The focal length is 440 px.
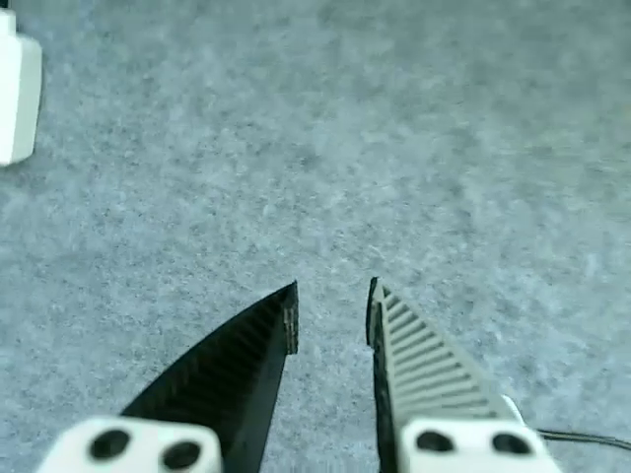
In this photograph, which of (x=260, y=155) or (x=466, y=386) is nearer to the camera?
(x=466, y=386)

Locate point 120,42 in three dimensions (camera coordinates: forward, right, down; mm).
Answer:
(172, -75, -75)

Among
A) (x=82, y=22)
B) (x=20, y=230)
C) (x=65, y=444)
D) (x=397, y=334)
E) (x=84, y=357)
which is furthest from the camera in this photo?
(x=84, y=357)

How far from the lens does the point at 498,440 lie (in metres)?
0.075

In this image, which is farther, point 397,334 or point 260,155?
point 260,155

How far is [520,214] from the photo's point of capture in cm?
19.9

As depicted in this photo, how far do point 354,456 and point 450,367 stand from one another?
0.177m

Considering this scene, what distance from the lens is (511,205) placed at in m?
0.197

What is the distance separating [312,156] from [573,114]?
0.110 meters

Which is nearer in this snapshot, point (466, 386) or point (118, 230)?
point (466, 386)

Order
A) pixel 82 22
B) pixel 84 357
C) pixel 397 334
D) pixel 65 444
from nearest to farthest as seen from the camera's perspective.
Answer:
1. pixel 65 444
2. pixel 397 334
3. pixel 82 22
4. pixel 84 357

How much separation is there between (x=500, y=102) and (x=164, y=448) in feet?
0.573

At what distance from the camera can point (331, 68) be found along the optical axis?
0.581 ft

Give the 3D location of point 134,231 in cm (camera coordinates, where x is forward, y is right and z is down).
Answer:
(19.7, -8.0, -0.3)

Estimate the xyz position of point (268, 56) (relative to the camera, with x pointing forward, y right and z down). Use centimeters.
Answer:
(17.5, -1.8, -7.1)

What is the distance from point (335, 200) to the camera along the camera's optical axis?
0.194 m

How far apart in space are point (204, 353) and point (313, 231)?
0.104m

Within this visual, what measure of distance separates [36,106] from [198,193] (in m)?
0.070

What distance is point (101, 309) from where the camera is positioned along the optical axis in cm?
21.0

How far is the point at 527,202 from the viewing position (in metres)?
0.197

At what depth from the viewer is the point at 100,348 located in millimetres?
217

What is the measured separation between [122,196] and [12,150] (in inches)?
1.66

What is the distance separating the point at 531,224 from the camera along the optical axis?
200 millimetres
